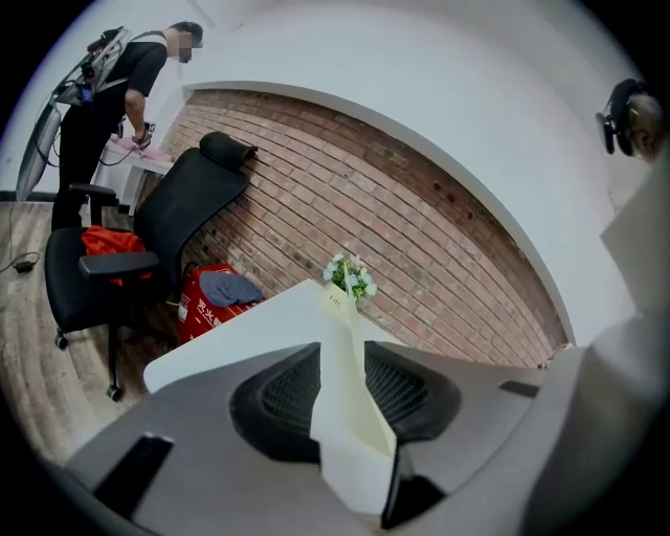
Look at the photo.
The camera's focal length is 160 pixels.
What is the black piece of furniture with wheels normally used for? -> It is normally used for sitting, such as when working at a desk.
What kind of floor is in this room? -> The floor looks like grey-brown wood planks.
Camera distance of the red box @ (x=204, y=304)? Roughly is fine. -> 55 cm
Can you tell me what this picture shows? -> A gripper's dark jaws hold a pale, folded paper-like item over a white table, with a small bunch of flowers, an office chair and a person in dark clothes nearby.
